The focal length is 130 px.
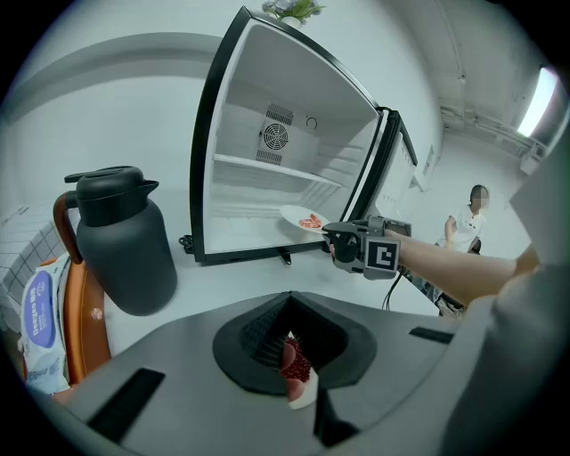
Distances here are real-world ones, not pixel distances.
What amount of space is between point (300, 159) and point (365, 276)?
0.434 metres

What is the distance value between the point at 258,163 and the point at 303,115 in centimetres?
28.9

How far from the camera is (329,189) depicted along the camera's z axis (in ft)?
1.430

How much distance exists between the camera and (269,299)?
0.092 metres

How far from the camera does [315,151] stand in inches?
18.55

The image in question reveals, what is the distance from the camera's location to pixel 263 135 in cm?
36.0

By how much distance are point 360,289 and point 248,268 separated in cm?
32.2

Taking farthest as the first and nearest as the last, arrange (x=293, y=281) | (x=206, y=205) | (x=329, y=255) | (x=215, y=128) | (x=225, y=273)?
(x=329, y=255) > (x=293, y=281) > (x=225, y=273) > (x=206, y=205) > (x=215, y=128)

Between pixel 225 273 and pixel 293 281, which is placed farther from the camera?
pixel 293 281

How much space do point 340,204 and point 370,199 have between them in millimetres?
90

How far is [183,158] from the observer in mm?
542

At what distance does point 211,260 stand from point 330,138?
0.516 m

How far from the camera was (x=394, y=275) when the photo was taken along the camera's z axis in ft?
0.561

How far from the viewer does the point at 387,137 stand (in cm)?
27.5

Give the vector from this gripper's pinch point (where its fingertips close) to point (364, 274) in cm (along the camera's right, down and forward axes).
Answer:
(12.7, 3.0, 9.6)

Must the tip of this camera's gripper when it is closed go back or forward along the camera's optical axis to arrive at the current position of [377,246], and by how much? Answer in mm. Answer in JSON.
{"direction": "forward", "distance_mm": 75}

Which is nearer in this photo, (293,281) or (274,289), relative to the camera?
(274,289)

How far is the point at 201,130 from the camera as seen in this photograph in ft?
0.467

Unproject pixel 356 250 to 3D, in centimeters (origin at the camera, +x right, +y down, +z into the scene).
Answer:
(12.9, 4.4, 22.9)

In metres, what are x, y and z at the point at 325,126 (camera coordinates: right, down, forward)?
(0.144, -0.369, 0.421)

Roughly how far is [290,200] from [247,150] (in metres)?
0.258

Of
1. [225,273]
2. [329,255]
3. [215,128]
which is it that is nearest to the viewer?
[215,128]

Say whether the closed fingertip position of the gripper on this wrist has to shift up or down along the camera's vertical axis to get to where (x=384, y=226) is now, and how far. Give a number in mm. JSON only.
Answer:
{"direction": "up", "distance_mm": 53}

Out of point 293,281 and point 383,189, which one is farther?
point 383,189

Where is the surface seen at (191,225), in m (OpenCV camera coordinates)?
(-0.163, -0.001, 0.204)

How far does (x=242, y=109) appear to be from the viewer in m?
0.294

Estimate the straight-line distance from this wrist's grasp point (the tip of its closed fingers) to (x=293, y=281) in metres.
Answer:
0.225
